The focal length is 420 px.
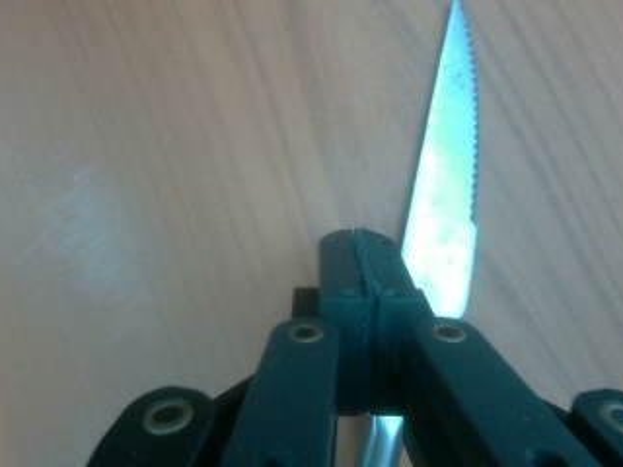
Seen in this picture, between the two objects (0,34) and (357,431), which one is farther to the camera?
(0,34)

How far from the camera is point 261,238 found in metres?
0.124

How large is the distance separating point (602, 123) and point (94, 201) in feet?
0.507

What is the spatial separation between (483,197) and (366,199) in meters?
0.035

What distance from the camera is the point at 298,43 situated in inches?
5.17

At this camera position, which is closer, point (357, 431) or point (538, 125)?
point (357, 431)

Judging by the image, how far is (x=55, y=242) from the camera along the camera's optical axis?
12.4cm

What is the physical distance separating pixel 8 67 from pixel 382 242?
12.8cm

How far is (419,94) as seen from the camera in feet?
0.422

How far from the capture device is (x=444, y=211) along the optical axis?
12.3cm

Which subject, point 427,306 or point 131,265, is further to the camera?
point 131,265

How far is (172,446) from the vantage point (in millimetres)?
51

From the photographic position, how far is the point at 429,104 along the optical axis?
128 mm

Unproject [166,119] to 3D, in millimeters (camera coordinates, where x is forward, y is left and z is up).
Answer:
(129, 44, 35)

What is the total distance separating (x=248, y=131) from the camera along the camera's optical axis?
128mm

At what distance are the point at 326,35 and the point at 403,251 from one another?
0.234ft

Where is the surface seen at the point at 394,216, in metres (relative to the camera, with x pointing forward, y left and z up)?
(0.124, -0.024, 0.005)
